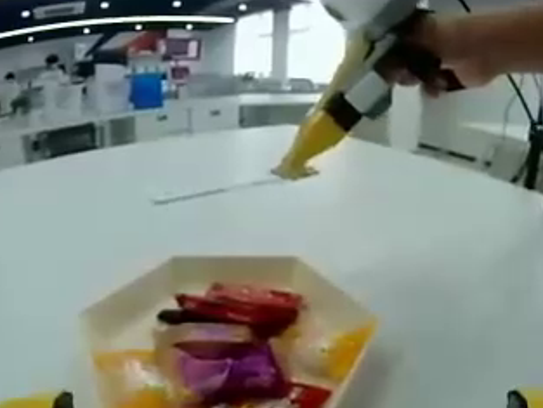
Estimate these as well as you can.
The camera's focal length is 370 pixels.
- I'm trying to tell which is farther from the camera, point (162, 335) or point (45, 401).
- Point (162, 335).
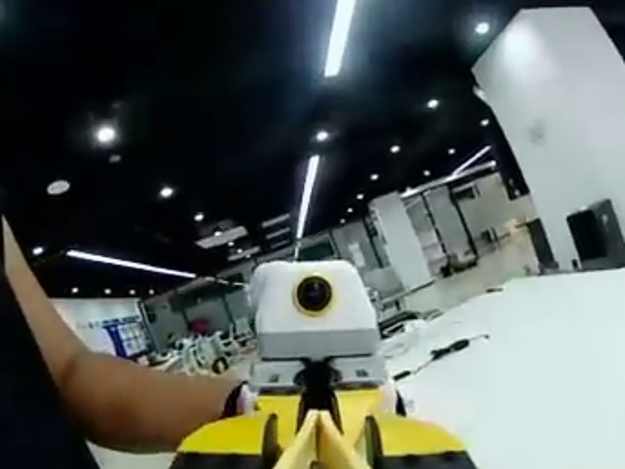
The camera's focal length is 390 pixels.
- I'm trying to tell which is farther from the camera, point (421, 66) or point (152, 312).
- Point (152, 312).
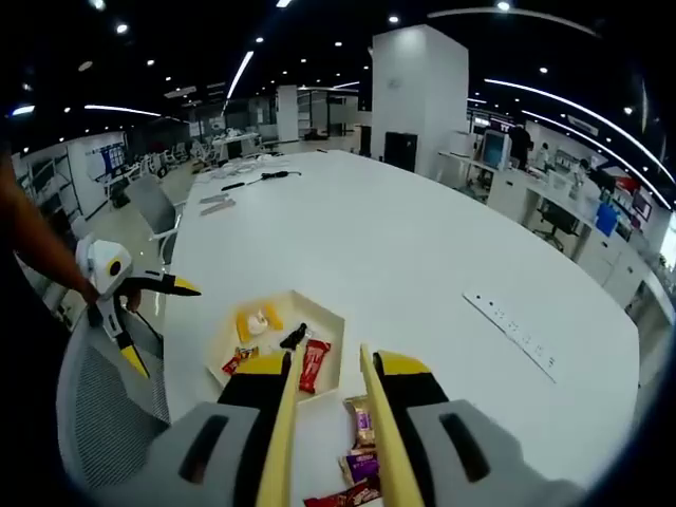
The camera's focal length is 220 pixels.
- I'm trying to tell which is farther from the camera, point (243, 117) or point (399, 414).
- Point (243, 117).
